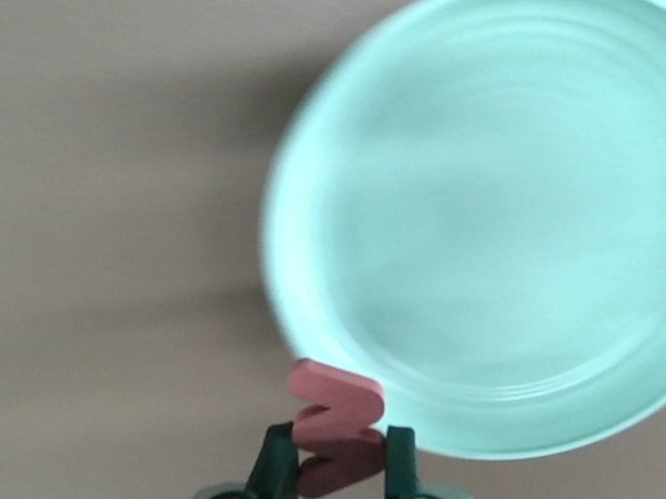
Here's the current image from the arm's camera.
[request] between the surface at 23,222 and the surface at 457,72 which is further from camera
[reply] The surface at 23,222
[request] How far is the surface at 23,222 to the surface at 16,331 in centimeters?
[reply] Roughly 5.1 cm
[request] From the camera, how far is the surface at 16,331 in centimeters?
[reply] Roughly 27.0 cm
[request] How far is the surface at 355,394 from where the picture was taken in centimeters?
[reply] Roughly 14.5 cm
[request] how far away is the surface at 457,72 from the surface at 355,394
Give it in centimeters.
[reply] Roughly 13.0 cm
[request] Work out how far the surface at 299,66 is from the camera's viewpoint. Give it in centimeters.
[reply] Roughly 22.4 cm
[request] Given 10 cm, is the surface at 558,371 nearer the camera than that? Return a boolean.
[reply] False
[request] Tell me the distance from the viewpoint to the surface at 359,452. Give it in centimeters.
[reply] Roughly 14.7 cm
